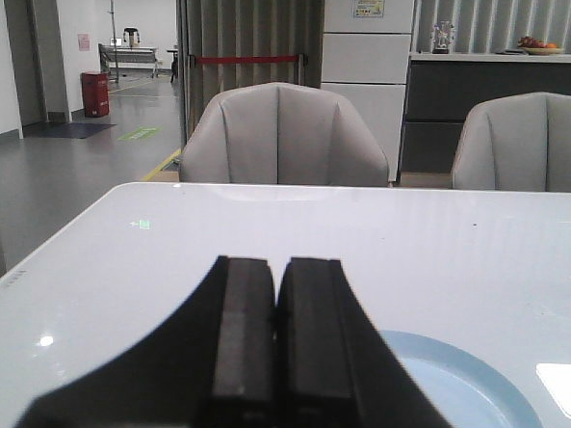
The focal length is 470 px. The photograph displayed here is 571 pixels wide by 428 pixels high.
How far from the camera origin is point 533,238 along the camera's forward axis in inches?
28.18

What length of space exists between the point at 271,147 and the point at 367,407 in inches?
44.06

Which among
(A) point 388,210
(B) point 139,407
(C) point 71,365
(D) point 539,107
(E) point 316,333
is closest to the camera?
(B) point 139,407

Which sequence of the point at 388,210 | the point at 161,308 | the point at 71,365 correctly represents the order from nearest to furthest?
the point at 71,365
the point at 161,308
the point at 388,210

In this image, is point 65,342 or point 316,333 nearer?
point 316,333

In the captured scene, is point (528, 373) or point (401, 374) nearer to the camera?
point (401, 374)

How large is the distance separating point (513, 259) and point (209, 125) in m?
0.723

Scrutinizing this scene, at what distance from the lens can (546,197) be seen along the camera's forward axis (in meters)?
0.906

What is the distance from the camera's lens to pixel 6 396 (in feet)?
1.254

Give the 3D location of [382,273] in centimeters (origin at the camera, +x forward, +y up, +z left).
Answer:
(59.8, -7.4, -12.1)

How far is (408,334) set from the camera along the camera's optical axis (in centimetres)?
46.3

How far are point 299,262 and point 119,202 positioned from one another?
0.782 m

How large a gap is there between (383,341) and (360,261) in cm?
54.7

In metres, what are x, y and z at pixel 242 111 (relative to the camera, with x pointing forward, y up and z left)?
(1.139, 0.250, 0.106)

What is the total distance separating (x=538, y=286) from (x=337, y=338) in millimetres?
570

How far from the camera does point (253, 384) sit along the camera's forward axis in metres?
0.075

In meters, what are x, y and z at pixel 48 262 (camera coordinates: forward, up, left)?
(0.609, -0.062, 0.303)

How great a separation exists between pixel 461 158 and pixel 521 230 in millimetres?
324

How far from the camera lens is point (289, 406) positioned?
7.3cm

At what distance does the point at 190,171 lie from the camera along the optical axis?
1059 millimetres

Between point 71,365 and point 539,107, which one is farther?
point 539,107

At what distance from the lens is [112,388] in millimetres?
68

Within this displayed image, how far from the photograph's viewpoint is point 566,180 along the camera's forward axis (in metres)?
1.057
